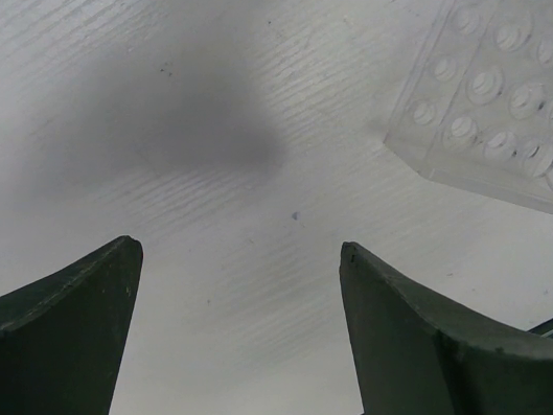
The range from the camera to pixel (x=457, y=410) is 2.6 inches.
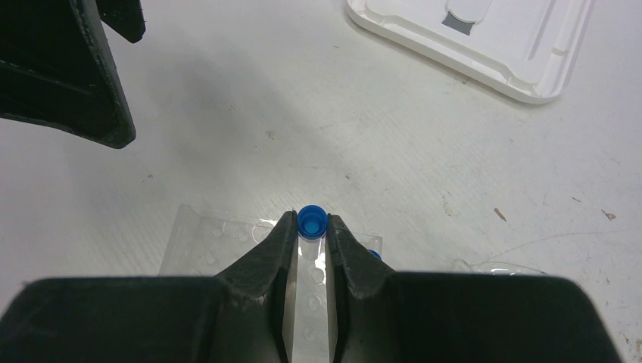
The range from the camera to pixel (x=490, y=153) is 10.9 inches.
